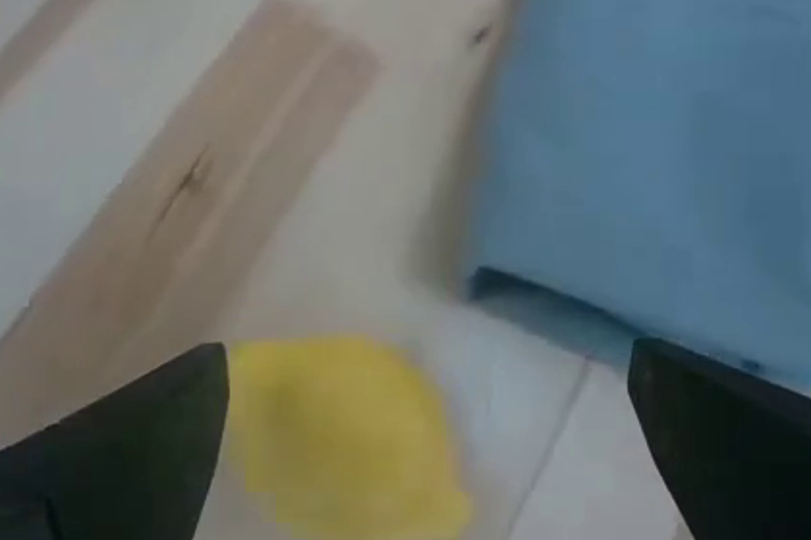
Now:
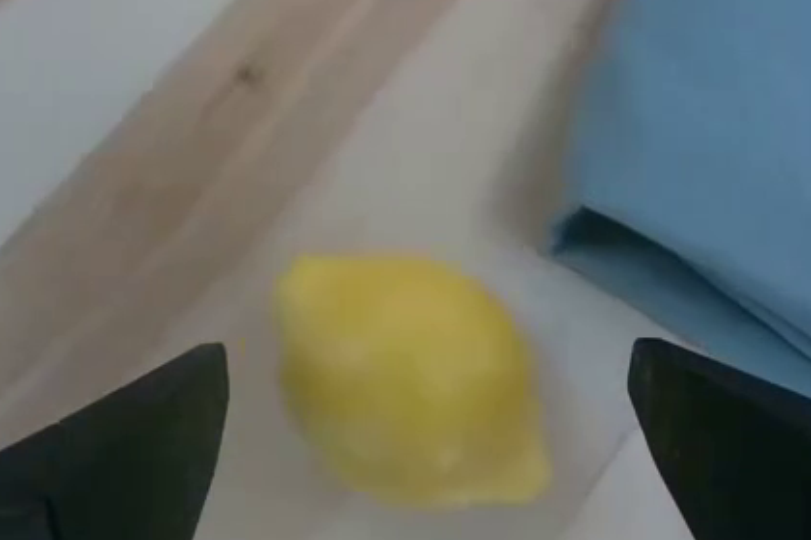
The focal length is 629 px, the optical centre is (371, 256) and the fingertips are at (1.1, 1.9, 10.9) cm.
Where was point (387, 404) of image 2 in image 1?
[340, 458]
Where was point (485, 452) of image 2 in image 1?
[418, 497]
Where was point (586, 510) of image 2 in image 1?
[511, 539]
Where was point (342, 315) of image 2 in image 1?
[288, 389]
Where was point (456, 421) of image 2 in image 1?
[396, 469]
